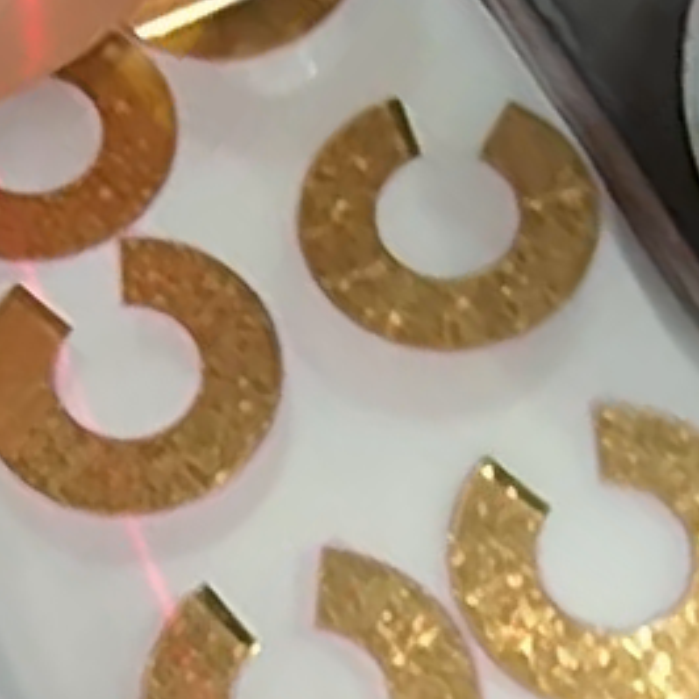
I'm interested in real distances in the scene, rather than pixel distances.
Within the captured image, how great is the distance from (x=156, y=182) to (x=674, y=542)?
182 mm

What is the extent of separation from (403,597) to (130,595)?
0.072 m

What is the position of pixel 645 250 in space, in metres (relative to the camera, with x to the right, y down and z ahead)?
(0.083, -0.027, 0.434)

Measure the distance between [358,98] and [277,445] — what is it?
114 mm

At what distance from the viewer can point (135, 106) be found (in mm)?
458

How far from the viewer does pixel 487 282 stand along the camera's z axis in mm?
433

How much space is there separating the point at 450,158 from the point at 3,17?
0.149m

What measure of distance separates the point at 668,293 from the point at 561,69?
82 millimetres

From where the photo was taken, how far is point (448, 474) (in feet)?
1.335

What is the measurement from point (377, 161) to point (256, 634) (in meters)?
0.147

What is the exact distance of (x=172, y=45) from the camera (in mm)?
469

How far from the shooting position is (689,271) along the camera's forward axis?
16.80 inches

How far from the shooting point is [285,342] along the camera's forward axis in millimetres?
426

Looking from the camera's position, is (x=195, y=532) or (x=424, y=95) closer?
(x=195, y=532)

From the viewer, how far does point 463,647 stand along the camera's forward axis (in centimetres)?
38.5

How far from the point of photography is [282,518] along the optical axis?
15.76 inches

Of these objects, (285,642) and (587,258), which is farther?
(587,258)

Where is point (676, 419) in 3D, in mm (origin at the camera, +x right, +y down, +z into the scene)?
(89, 19, 412)

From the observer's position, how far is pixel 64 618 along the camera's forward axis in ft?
1.242

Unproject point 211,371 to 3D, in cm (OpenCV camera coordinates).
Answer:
(-3.9, 0.6, 42.1)
